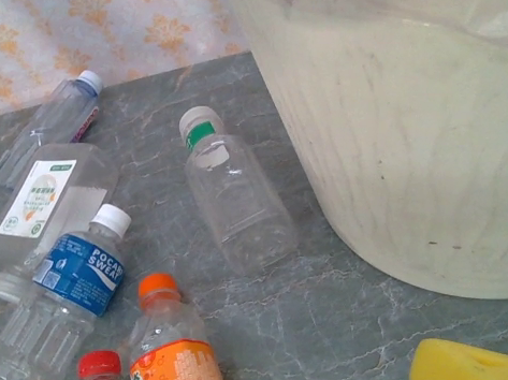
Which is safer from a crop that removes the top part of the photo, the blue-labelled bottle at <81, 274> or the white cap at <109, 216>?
The blue-labelled bottle.
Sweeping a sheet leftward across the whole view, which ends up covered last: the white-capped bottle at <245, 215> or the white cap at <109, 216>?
The white cap.
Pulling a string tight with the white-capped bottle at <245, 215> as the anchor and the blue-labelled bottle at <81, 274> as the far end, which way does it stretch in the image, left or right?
Left.
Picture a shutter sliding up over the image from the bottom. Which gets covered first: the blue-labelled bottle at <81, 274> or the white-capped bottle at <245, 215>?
The blue-labelled bottle.
